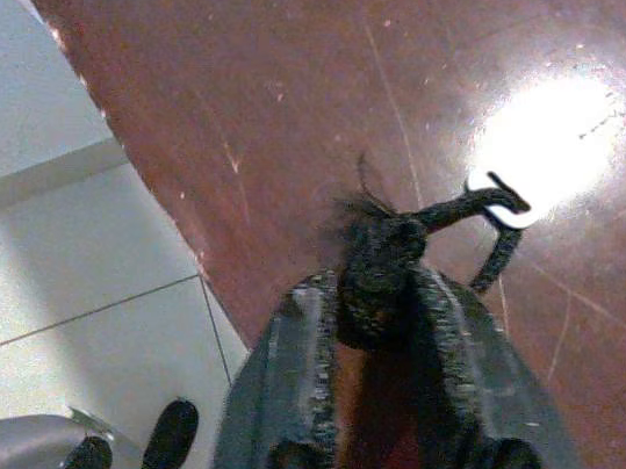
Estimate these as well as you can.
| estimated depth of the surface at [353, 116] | 14 centimeters |
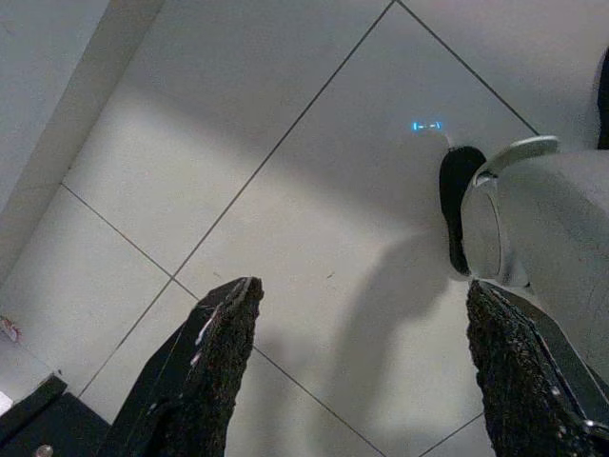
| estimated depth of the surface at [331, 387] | 69 centimeters |
